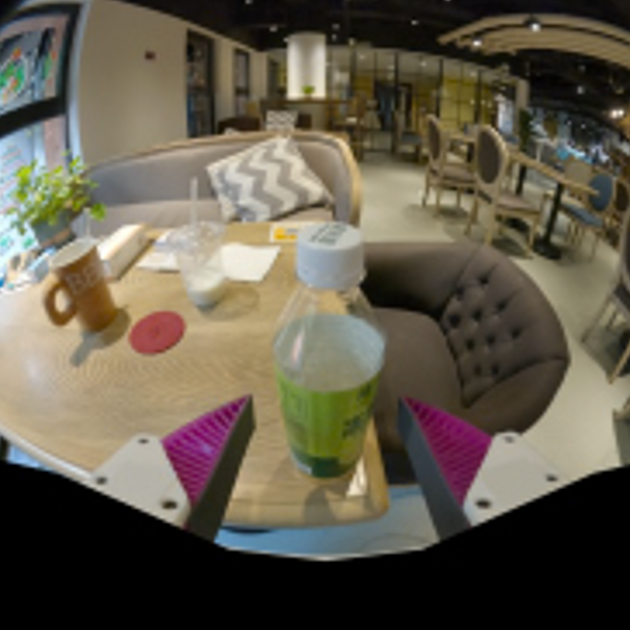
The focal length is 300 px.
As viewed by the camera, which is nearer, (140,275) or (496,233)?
(140,275)

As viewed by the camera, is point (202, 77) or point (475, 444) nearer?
point (475, 444)

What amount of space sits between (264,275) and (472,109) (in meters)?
7.004

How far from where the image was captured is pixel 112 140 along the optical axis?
168.1 cm

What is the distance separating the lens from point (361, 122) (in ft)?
14.339

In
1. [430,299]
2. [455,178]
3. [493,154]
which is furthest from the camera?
[455,178]

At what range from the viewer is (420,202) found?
3.004m

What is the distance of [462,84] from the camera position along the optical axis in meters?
4.426

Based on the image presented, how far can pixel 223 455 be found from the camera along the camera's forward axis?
3.97 inches

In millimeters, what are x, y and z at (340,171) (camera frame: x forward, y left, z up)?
(1196, -109, 616)

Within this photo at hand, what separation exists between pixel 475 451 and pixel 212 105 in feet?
16.666

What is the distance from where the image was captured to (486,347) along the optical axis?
59.2 cm

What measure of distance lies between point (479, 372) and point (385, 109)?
6.333 meters

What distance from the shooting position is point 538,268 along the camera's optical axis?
75.87 inches

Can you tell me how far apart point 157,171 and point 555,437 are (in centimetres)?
236.2

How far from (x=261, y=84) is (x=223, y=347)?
6354mm

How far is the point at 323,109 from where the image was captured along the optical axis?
418.2 cm

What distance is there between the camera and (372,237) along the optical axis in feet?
7.569

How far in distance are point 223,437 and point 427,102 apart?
6.941m

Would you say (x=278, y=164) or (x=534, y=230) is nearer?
(x=278, y=164)

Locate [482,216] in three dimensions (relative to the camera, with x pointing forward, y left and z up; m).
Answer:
(2.721, -1.776, 1.011)

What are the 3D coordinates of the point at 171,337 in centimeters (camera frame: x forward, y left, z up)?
(39.0, 20.1, -3.5)

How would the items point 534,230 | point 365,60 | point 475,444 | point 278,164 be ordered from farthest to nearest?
1. point 365,60
2. point 534,230
3. point 278,164
4. point 475,444
